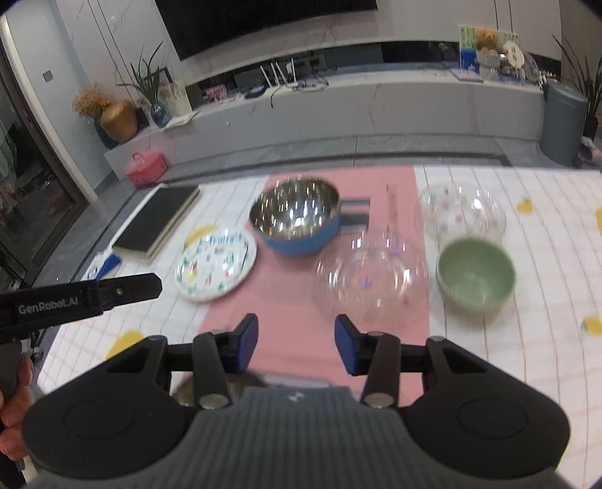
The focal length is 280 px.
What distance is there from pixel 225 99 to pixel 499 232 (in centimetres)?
177.4

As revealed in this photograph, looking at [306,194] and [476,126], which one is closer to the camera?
[306,194]

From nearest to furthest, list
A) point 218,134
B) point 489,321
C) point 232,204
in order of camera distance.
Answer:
point 489,321
point 232,204
point 218,134

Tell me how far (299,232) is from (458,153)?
116.4cm

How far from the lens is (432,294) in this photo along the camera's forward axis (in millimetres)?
316

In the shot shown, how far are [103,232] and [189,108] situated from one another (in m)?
1.03

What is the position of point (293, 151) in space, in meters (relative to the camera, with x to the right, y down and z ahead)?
(-0.020, -0.563, 1.497)

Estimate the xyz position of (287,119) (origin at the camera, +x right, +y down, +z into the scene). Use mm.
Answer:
(-52, -746, 1454)

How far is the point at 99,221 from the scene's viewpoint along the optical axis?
5.641 ft

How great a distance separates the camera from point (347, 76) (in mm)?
1345

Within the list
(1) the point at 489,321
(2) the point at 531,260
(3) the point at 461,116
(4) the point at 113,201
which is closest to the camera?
(1) the point at 489,321

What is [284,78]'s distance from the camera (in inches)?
56.09

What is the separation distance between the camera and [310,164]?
4.457ft

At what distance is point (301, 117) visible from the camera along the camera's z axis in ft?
4.69

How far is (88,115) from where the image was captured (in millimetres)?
1627

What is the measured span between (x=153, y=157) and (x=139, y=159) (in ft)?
0.42

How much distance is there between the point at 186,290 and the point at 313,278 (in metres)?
0.20

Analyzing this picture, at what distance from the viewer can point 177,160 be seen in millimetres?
1828

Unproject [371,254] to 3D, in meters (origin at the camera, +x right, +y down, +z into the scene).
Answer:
(0.104, 0.001, 0.382)

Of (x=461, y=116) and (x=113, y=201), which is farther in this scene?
(x=113, y=201)

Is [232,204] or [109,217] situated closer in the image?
[232,204]

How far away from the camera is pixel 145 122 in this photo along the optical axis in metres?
1.88

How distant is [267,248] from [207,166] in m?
1.45
